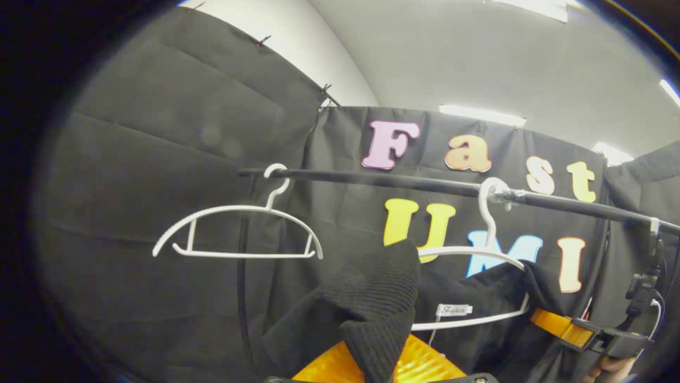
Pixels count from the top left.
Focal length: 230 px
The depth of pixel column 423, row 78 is 2.366 meters.
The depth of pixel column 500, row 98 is 2.001 meters.
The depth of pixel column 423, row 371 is 0.065 meters.
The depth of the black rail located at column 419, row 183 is 0.280 meters.
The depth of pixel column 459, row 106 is 2.587 meters.
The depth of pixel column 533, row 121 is 1.947 meters.
